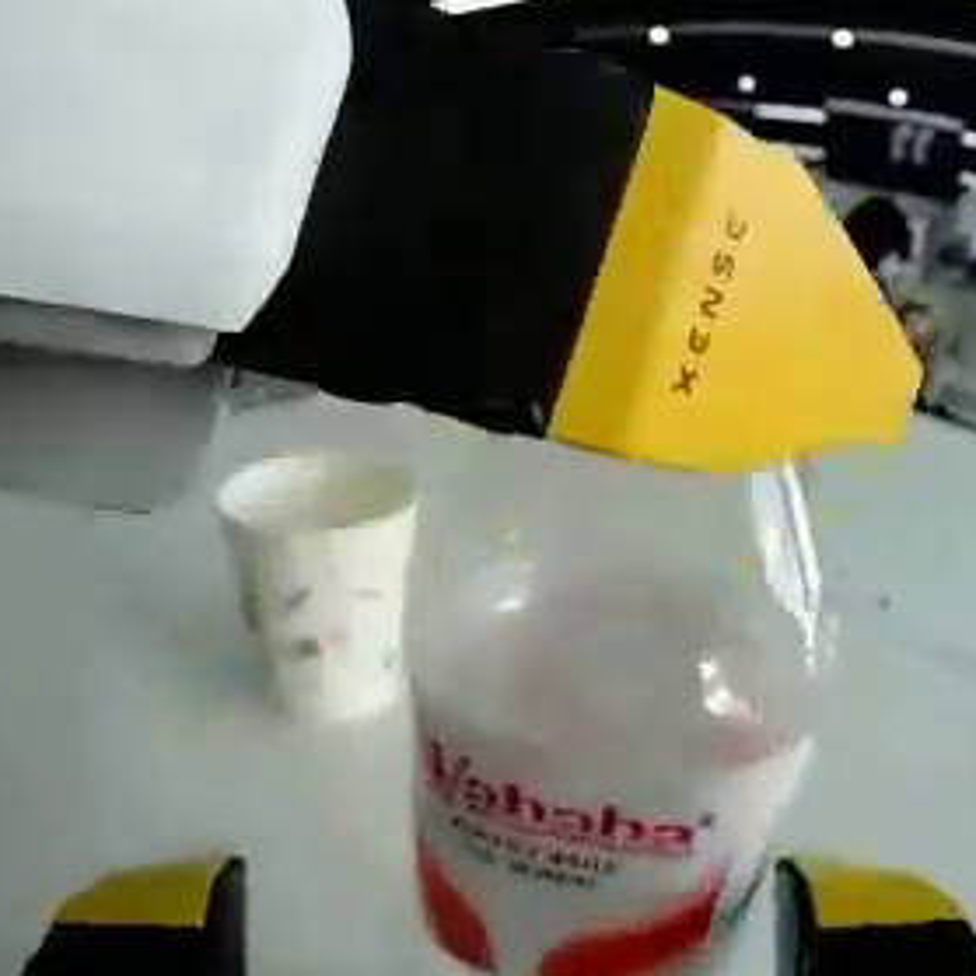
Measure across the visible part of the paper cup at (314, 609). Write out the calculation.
Physical size ≈ 9.9 cm
Edges: (314, 453), (314, 722)
Apparent size = 722 − 453 = 269 px
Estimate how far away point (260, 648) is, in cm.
25.2
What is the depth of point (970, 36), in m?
3.113
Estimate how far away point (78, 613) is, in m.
0.309
